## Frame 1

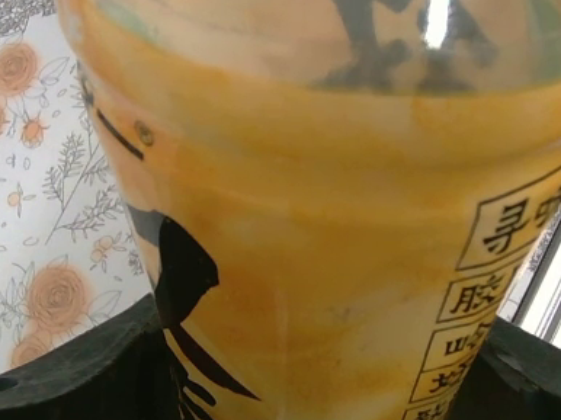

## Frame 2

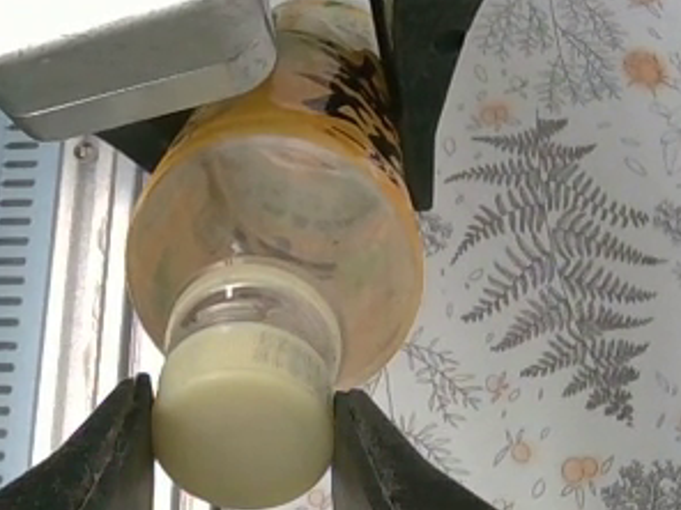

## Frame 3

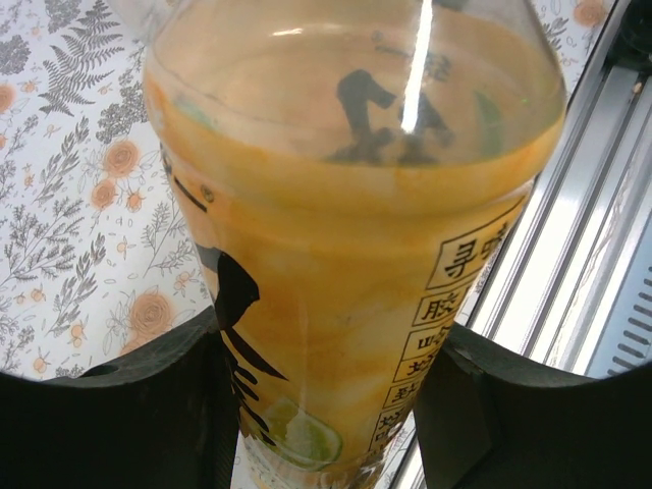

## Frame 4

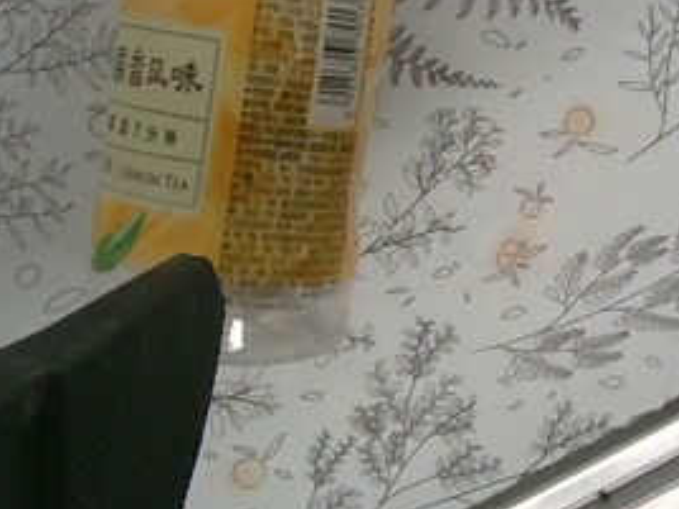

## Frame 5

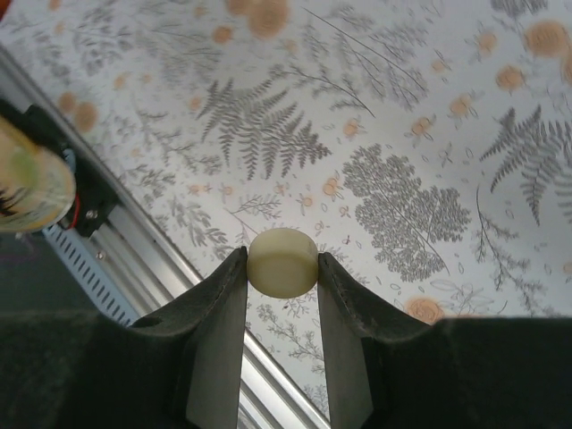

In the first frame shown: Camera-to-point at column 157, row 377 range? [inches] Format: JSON {"result_in": 3.9}
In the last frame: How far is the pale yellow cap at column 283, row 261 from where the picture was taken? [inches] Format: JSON {"result_in": 5.3}
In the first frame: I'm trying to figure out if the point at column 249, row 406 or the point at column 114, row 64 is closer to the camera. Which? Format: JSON {"result": "point at column 114, row 64"}
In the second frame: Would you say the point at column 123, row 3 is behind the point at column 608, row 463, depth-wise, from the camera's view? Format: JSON {"result": false}
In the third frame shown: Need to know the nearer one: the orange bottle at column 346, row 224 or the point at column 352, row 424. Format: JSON {"result": "orange bottle at column 346, row 224"}
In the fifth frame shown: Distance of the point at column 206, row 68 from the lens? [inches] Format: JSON {"result_in": 15.4}
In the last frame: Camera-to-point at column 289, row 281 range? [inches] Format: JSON {"result_in": 5.5}
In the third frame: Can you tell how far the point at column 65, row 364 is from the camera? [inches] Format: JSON {"result_in": 14.8}
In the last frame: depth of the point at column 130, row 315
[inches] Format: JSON {"result_in": 16.2}
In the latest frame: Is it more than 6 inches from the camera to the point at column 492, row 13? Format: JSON {"result": true}
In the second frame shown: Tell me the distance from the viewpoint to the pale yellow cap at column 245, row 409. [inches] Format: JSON {"result_in": 5.3}
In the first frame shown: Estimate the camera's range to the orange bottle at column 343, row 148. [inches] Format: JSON {"result_in": 2.1}
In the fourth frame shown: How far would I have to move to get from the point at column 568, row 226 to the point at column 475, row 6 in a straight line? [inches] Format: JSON {"result_in": 2.7}
